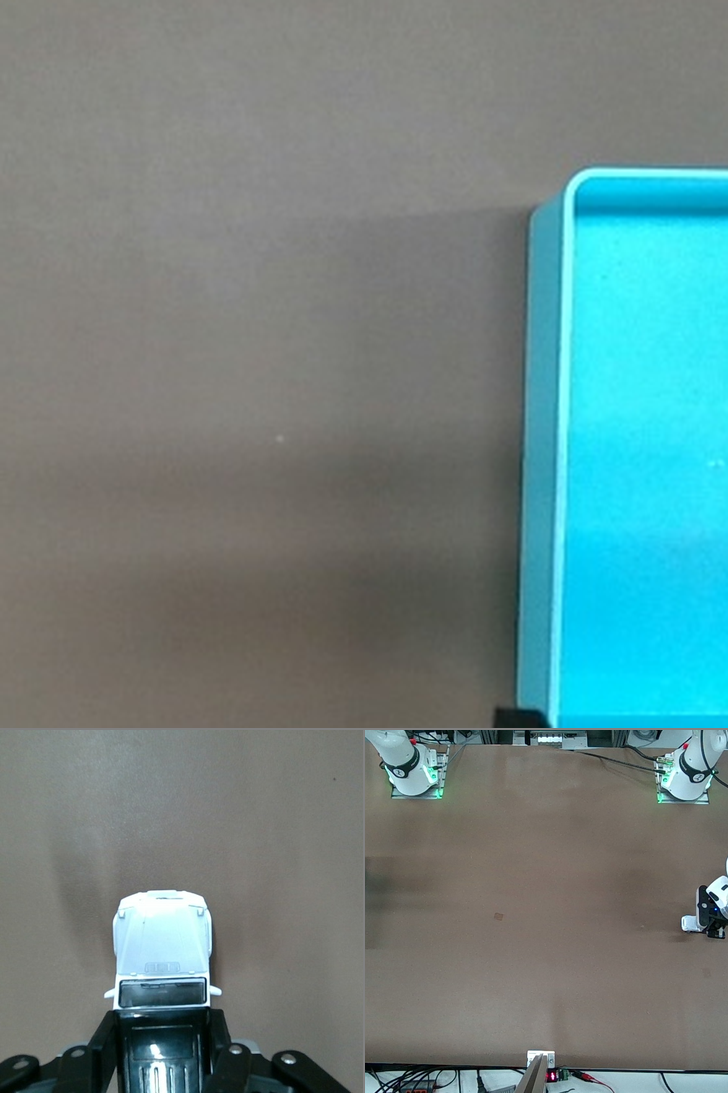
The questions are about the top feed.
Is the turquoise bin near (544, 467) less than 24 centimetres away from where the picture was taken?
No.
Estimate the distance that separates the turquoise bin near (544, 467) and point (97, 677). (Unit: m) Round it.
0.29 metres
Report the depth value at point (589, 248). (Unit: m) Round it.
Somewhere near 0.59 metres.
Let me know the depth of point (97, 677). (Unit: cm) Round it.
Around 58 centimetres.
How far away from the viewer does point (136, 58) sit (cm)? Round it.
That's 55 centimetres.
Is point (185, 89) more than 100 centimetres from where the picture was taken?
No.
